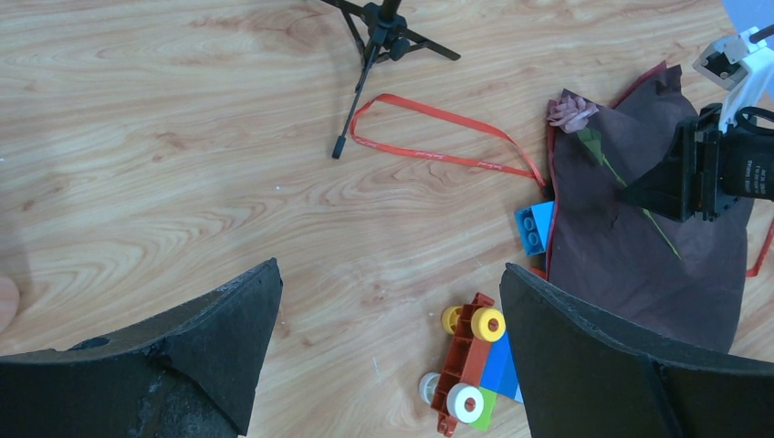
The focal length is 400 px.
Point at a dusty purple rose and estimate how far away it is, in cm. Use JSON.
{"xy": [570, 111], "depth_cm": 43.2}
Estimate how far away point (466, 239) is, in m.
0.400
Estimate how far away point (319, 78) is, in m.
0.393
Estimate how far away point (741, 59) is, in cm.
31.3
